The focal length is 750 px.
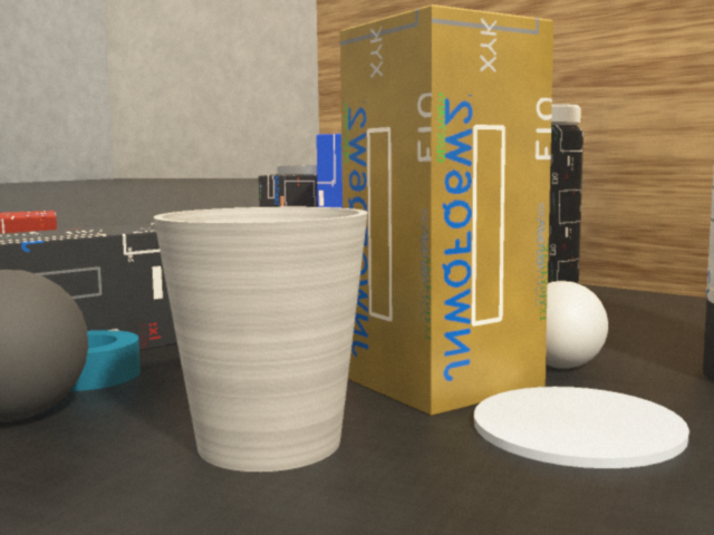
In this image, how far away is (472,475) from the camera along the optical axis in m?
0.274

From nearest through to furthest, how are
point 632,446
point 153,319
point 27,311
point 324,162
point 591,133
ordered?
point 632,446 < point 27,311 < point 153,319 < point 324,162 < point 591,133

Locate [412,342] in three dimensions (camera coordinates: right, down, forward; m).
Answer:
(0.025, 0.034, 0.343)

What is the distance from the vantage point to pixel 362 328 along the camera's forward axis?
1.237ft

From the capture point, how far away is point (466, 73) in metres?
0.325

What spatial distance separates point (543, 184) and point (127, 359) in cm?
23.1

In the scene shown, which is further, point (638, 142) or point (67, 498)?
point (638, 142)

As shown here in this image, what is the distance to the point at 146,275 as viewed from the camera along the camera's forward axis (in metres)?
0.457

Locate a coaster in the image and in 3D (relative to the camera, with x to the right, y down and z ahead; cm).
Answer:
[581,427], at (9.3, 6.6, 30.9)

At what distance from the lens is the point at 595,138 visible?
654mm

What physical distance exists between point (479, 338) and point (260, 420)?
0.392 feet

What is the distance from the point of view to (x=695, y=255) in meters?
0.608

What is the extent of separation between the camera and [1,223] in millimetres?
535

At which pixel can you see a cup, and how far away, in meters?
(263,328), 0.264 meters

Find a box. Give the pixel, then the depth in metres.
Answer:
[449, 202], 0.328 metres

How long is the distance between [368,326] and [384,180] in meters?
0.074

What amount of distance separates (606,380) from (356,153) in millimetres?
173

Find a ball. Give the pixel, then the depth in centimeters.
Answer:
[573,324], 38.6 centimeters

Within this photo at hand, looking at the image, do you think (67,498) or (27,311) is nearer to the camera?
(67,498)

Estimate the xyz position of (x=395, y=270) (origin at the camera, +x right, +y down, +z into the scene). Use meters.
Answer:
(0.018, 0.001, 0.349)

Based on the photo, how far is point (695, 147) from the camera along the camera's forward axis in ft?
1.963
